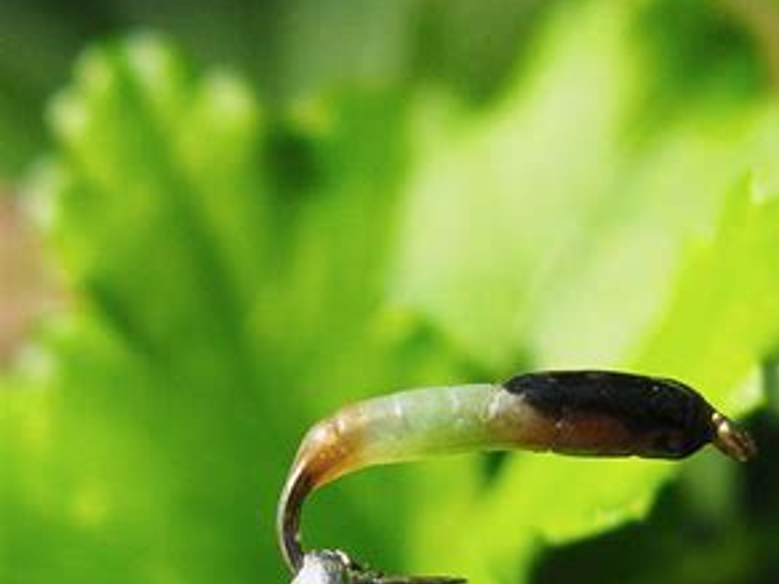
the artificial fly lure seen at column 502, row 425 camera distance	8.1 centimeters.
